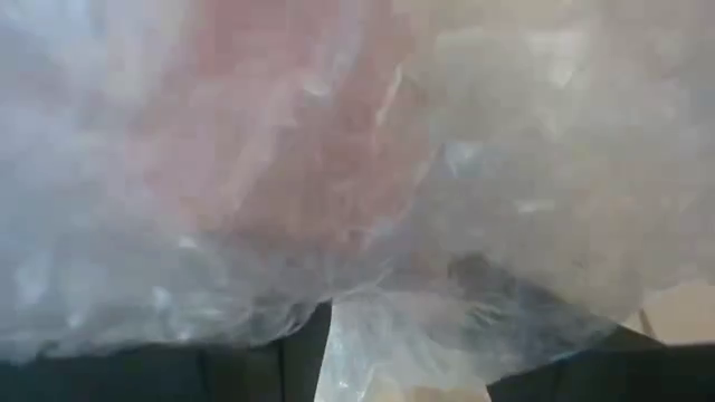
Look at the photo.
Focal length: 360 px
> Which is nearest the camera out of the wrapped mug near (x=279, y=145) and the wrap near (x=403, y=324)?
The wrap
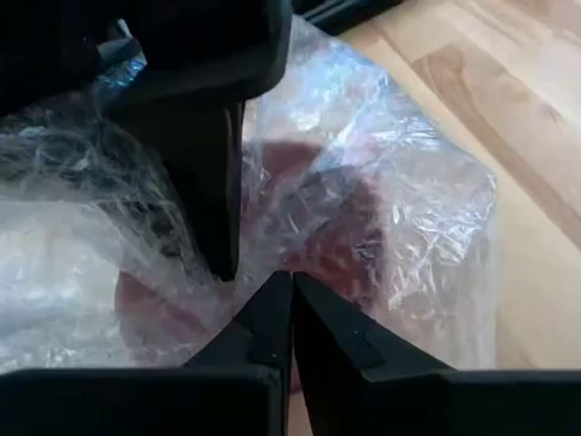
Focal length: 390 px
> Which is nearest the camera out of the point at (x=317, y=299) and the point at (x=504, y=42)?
The point at (x=317, y=299)
